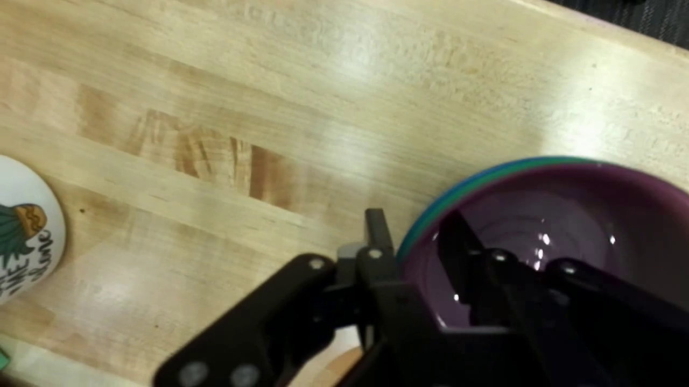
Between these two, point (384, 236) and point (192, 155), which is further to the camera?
point (192, 155)

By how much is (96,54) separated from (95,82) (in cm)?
1.3

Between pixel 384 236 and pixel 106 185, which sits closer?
pixel 384 236

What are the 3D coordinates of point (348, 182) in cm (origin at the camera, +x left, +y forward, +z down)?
(-0.2, 19.5, -0.6)

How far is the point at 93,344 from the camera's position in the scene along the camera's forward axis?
0.753ft

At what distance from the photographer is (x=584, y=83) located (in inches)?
6.95

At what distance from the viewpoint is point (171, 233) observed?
0.210 m

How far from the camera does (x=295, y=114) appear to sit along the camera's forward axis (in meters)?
0.190

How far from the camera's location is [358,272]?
4.68 inches

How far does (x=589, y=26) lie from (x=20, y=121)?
0.278 meters

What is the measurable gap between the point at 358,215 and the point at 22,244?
15.8 cm

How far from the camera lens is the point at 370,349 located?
89 millimetres

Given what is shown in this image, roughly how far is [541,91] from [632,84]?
0.039m

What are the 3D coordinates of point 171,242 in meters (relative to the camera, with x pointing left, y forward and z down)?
(0.093, 0.211, 0.026)

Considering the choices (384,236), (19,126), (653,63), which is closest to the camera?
(384,236)

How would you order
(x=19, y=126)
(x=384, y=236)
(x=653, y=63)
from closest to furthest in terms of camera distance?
(x=384, y=236)
(x=653, y=63)
(x=19, y=126)

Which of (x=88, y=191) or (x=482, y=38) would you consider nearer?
(x=482, y=38)

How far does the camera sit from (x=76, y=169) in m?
0.207

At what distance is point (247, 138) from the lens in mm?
195

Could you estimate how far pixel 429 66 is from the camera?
180mm

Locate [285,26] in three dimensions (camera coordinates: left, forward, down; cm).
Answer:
(2.8, 18.2, -7.7)

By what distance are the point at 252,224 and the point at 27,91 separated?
0.132 m

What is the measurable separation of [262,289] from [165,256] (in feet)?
0.431
